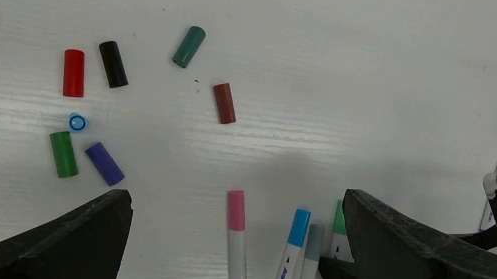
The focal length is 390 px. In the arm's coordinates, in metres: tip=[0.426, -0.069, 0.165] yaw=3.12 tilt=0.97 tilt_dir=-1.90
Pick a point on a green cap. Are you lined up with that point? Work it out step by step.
Green cap: at (336, 227)
Going straight down, the gripper lands at: (163, 179)
Gap right in the image ≈ 0.152 m
Gap up in the image ≈ -0.047 m
Image right, in the arm's axes = (cos(yaw), sin(yaw)) = (cos(3.12), sin(3.12)) = (-1.000, 0.022)
Image up, in the arm's axes = (-sin(yaw), cos(yaw)) = (-0.022, -1.000)
Move = gap right × image right + gap up × image up = 0.152 × (-1.000, 0.022) + (-0.047) × (-0.022, -1.000) = (-0.151, 0.050) m
New position = tip + move = (0.426, -0.069) + (-0.151, 0.050) = (0.275, -0.019) m
Distance to move = √((-0.151)² + 0.050²) = 0.159 m
Lined up (within 0.02 m)? 0.159 ≥ 0.02, so no
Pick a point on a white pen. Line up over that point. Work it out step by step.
White pen: at (316, 230)
Going straight down, the gripper lands at: (163, 179)
Gap right in the image ≈ 0.131 m
Gap up in the image ≈ -0.047 m
Image right, in the arm's axes = (cos(yaw), sin(yaw)) = (cos(3.12), sin(3.12)) = (-1.000, 0.022)
Image up, in the arm's axes = (-sin(yaw), cos(yaw)) = (-0.022, -1.000)
Move = gap right × image right + gap up × image up = 0.131 × (-1.000, 0.022) + (-0.047) × (-0.022, -1.000) = (-0.130, 0.050) m
New position = tip + move = (0.426, -0.069) + (-0.130, 0.050) = (0.296, -0.019) m
Distance to move = √((-0.130)² + 0.050²) = 0.139 m
Lined up before the move (within 0.02 m)? 0.139 ≥ 0.02, so no
